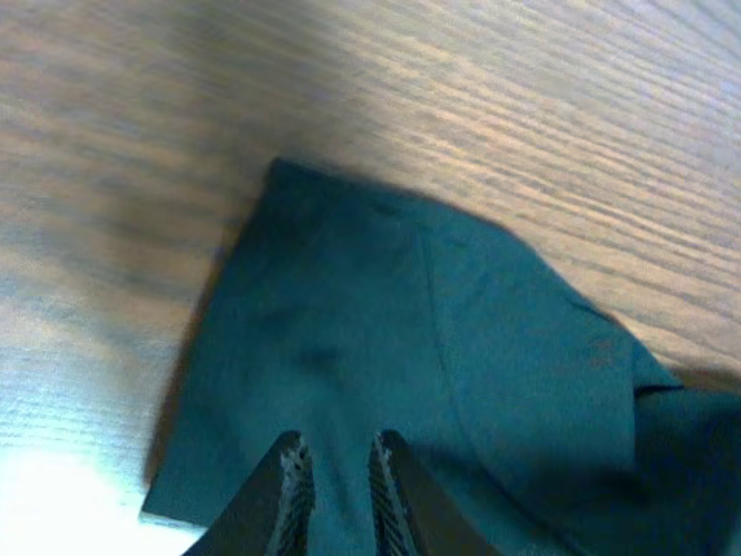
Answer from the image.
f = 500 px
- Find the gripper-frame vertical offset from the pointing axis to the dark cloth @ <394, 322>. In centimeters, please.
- 2.5 cm down
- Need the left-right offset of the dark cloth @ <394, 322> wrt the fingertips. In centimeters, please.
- 2.0 cm to the right
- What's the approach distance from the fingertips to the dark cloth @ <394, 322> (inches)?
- about 3.6 in
